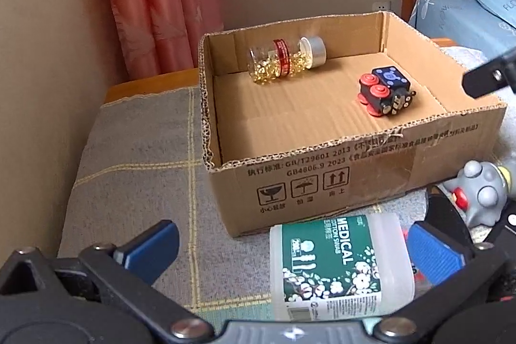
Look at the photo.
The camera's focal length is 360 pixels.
what sideways direction should the red toy train near (x=386, y=89) move in to be centred in the image horizontally?
=> Left.
Which horizontal direction does the bottle near (x=285, y=57) take toward the red toy train near (x=386, y=89) in this image, right or left?
=> Right.
Looking at this image, is the bottle near (x=285, y=57) too wide for a gripper whose fingers open to 2.5 cm?
=> Yes.
